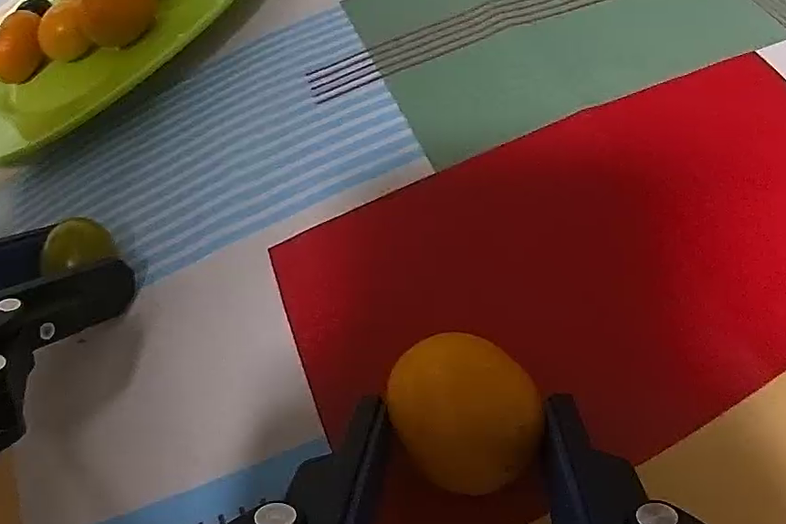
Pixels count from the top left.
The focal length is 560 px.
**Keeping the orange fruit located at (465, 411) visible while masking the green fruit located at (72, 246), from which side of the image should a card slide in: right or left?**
left

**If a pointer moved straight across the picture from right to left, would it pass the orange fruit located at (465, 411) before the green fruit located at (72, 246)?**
yes

